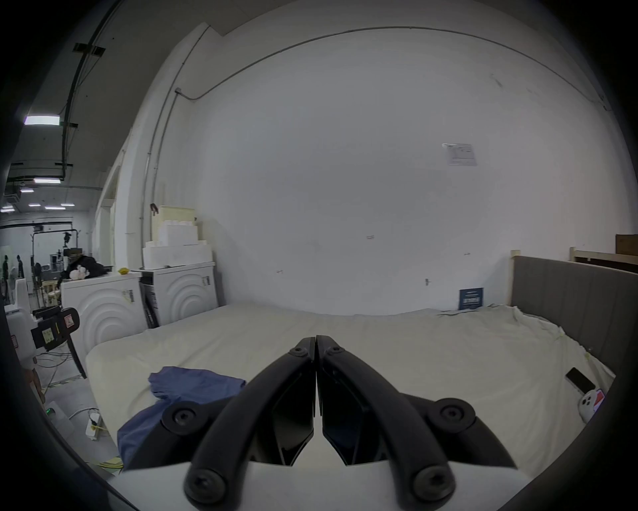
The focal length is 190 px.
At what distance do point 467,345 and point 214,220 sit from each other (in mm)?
1967

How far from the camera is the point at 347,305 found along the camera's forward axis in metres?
1.188

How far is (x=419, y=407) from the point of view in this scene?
0.048 meters

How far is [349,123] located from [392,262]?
0.995 m

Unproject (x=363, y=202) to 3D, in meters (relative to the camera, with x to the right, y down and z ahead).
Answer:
(0.274, -0.330, 1.120)

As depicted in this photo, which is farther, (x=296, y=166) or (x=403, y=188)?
(x=296, y=166)

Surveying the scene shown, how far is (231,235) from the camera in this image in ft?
4.872

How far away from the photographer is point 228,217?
148.8cm

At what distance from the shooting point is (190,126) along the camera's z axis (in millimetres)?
1686

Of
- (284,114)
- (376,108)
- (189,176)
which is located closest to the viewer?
(376,108)

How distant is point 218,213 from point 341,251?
1171mm

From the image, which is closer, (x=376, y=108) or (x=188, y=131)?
(x=376, y=108)

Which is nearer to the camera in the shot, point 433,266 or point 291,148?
point 433,266

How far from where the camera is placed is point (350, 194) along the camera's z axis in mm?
1143

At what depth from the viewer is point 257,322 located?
100.1 cm

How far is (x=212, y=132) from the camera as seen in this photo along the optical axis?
1536 millimetres

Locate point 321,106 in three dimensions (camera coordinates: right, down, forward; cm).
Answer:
(1.9, -113.6, 115.1)

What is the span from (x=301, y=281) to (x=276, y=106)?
148.1 cm

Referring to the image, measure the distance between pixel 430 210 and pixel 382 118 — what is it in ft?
2.318

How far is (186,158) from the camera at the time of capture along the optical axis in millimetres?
1698

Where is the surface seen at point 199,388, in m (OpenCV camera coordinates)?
(-0.377, 0.414, 0.417)

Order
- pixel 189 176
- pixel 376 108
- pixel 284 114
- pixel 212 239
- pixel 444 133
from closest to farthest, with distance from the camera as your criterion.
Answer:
1. pixel 444 133
2. pixel 376 108
3. pixel 284 114
4. pixel 212 239
5. pixel 189 176

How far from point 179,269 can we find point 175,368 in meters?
0.838
